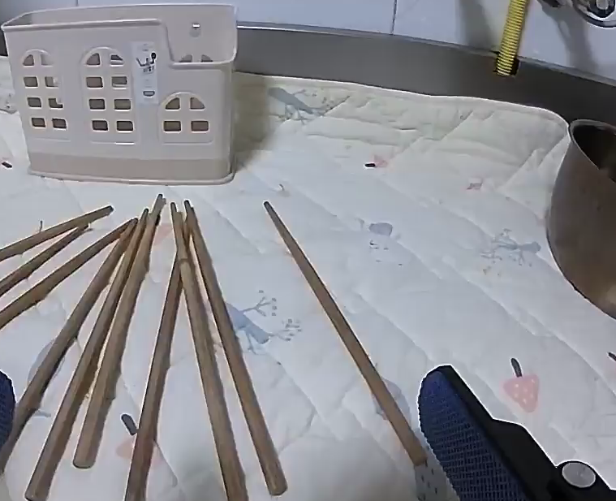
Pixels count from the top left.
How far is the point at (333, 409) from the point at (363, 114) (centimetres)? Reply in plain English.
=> Going straight from the point at (333, 409) to the point at (363, 114) covers 31.7 cm.
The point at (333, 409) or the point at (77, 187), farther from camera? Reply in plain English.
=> Between the point at (333, 409) and the point at (77, 187), the greater distance from the camera belongs to the point at (77, 187).
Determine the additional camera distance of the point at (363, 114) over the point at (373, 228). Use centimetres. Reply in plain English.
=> The extra depth of the point at (363, 114) over the point at (373, 228) is 9.1 cm.
